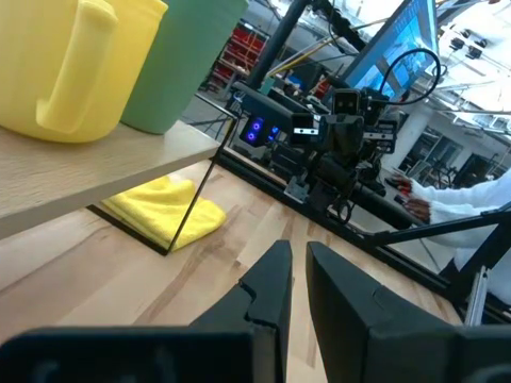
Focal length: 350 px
Calculate the end-effector-frame translation, excluding approach, that aligns the gripper with the yellow mug near <44, 60>.
111mm to the left, then 60mm up
Which way is the handle near <60, 111>, left or right of the gripper jaws?
left
What side-to-side motion aligns the claw with the yellow cloth near <152, 205>?
159mm to the left
How far is it, along the gripper's heading, from the fingertips to the yellow cloth near <152, 205>?
313mm
